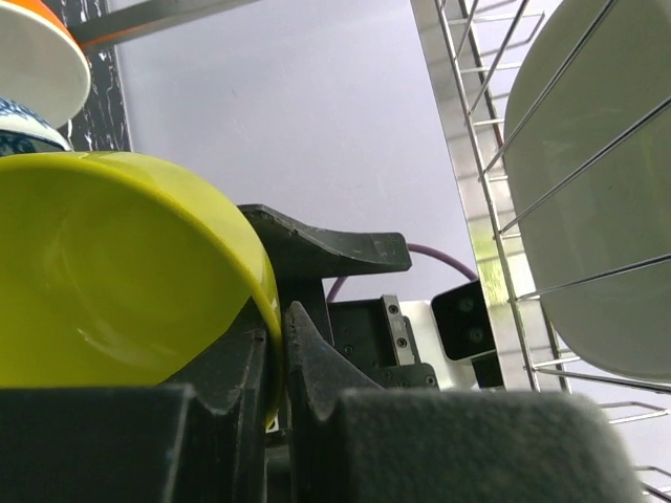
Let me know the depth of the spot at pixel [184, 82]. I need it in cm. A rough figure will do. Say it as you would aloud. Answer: sixty-nine centimetres
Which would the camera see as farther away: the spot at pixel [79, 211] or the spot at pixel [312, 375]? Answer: the spot at pixel [79, 211]
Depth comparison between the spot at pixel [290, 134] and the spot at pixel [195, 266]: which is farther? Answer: the spot at pixel [290, 134]
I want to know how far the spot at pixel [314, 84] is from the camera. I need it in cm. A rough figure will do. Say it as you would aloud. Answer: sixty-nine centimetres
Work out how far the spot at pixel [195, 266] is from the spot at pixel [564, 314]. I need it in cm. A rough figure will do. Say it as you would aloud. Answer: thirteen centimetres
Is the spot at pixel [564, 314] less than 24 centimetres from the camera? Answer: yes
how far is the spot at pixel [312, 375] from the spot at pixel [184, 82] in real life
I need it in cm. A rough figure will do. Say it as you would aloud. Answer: seventy-one centimetres
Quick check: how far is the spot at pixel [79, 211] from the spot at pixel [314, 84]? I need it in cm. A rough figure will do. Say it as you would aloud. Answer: fifty-nine centimetres
